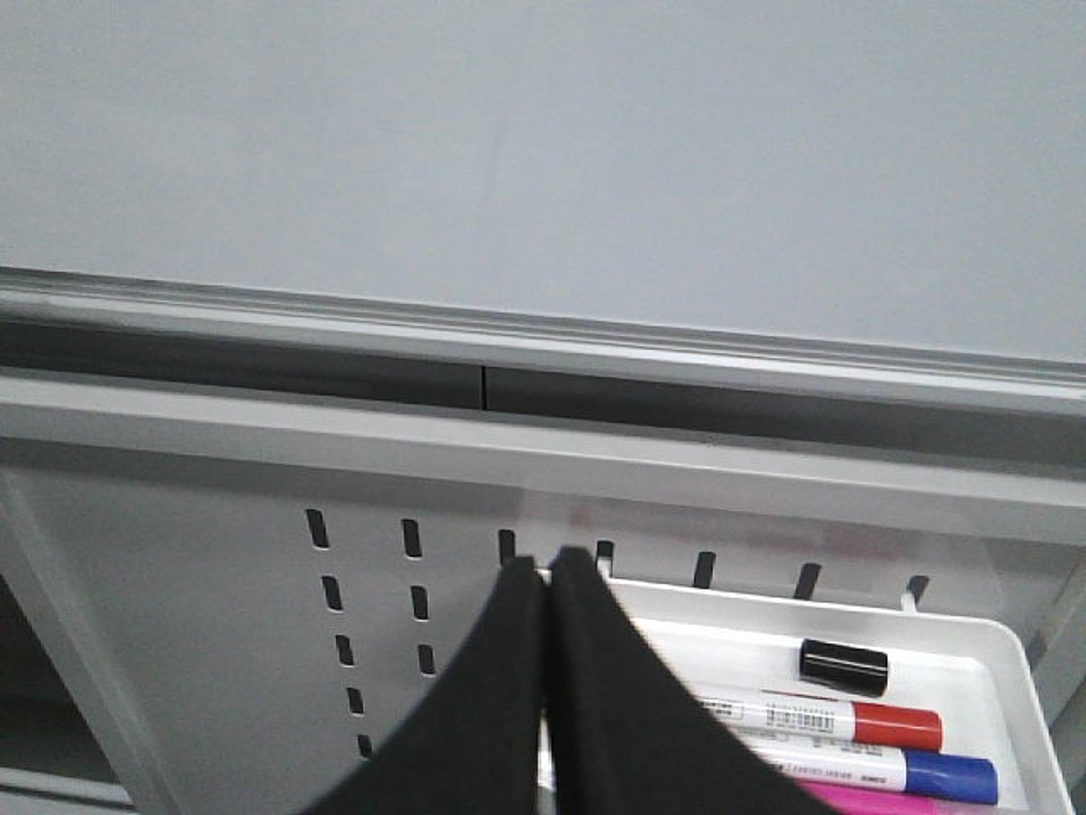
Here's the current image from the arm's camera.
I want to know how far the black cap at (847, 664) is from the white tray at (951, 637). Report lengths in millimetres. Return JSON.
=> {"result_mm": 47}
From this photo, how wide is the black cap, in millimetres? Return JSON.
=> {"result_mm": 17}
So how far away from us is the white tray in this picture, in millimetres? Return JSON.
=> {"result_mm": 346}
